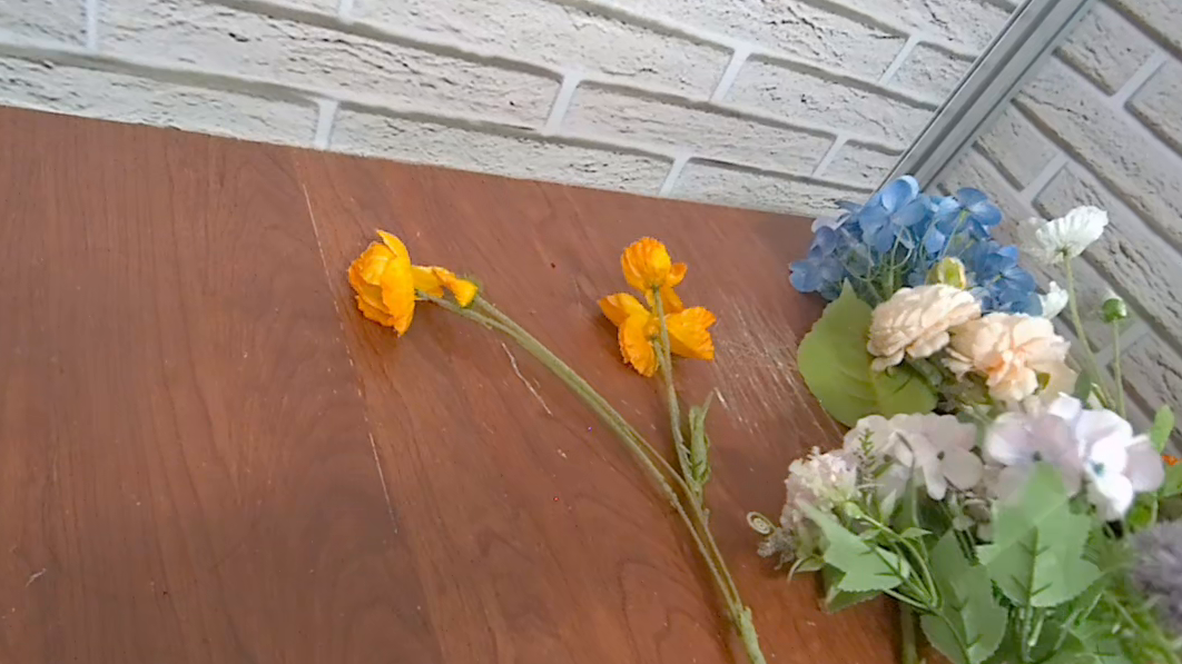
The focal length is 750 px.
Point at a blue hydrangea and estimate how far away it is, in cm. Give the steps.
Pixel: (875, 253)
Endpoints: (814, 235), (1015, 248)
Size in pixels = sqrt((1015 - 814)**2 + (248 - 235)**2) = 201 px
True size ~ 14.8 cm
Depth = focal length * true size / size in pixels = 750 * 14.8 / 201 = 55.2 cm
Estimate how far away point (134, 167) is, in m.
0.414
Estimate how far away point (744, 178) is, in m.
0.683
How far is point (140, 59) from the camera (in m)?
0.433
